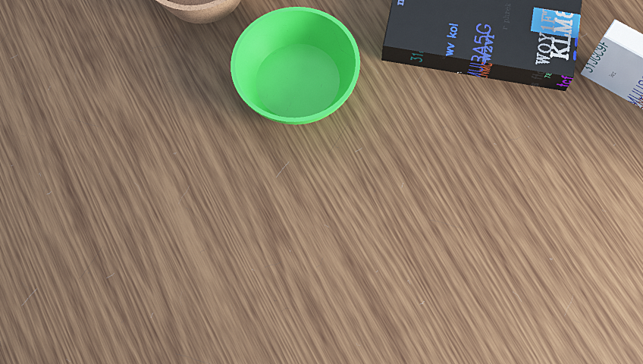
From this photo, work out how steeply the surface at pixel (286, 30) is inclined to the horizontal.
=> ~64 deg
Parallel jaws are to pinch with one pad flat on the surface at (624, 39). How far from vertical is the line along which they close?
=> ~1 deg
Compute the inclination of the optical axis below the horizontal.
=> ~70 deg
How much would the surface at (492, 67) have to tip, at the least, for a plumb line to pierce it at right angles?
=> ~89 deg
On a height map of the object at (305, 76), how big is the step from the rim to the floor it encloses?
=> ~2.3 centimeters
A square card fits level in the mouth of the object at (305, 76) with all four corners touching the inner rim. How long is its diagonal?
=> ~7.2 centimeters
